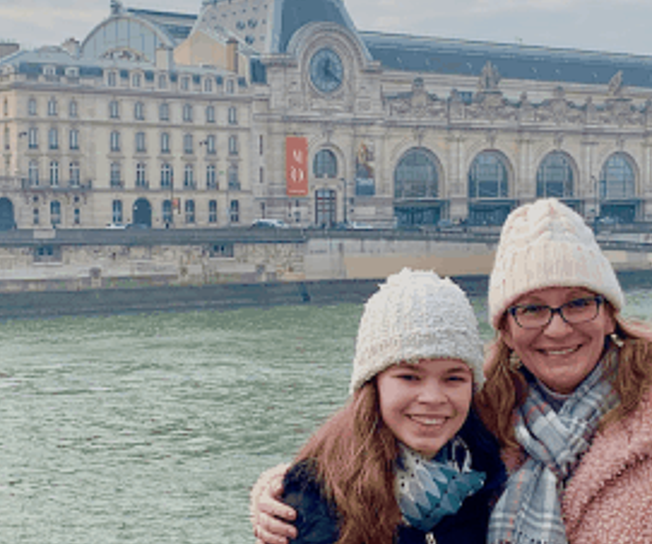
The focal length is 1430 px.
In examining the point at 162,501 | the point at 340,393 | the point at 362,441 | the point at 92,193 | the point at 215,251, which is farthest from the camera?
the point at 92,193

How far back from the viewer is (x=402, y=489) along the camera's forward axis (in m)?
1.84

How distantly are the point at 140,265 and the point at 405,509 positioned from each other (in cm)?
4167

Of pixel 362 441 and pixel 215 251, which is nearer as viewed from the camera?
pixel 362 441

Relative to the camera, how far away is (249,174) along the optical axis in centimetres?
6230

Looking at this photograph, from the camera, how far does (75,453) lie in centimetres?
1729

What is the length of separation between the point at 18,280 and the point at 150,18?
3094cm

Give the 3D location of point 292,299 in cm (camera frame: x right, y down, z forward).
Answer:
(-101, 83, 4269)

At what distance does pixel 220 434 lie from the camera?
724 inches

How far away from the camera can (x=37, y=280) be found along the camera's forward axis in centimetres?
4081

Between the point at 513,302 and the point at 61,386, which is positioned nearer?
the point at 513,302

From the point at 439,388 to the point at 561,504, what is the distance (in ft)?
0.72

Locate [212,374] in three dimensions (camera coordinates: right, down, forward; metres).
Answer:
(-1.95, 1.76, 24.57)

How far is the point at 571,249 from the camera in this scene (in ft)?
6.51

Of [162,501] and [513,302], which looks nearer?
[513,302]

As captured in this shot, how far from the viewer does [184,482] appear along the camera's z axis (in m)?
15.4

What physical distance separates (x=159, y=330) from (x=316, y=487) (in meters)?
32.3

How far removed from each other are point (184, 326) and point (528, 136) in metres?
37.7

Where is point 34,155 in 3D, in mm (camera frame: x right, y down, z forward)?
(-11384, -4563, 55840)

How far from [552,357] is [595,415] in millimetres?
117

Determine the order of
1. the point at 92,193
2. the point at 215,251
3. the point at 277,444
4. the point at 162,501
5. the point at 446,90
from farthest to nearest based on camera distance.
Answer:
1. the point at 446,90
2. the point at 92,193
3. the point at 215,251
4. the point at 277,444
5. the point at 162,501

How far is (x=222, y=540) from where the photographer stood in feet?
42.7

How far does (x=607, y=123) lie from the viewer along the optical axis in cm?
7287
